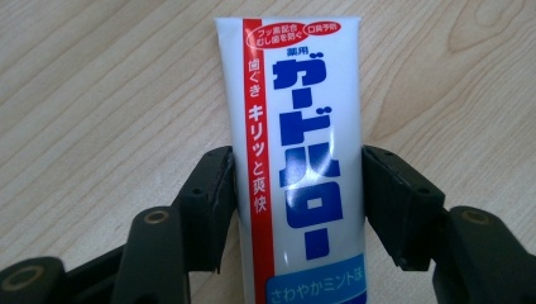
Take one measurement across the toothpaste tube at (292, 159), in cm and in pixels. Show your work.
True span ≈ 4.0 cm
Endpoints: (235, 161), (360, 158)
Apparent span = √((360 − 235)² + (161 − 158)²) = 125 px
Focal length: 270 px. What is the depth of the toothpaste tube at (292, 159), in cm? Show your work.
Depth = focal length × true span / apparent span = 270 × 4.0 / 125 = 8.6 cm
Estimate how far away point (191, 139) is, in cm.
11.5
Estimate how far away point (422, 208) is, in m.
0.067
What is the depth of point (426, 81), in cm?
12.3
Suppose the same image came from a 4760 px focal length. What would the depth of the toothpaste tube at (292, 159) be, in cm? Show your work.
Depth = focal length × true span / apparent span = 4760 × 4.0 / 125 = 152.3 cm
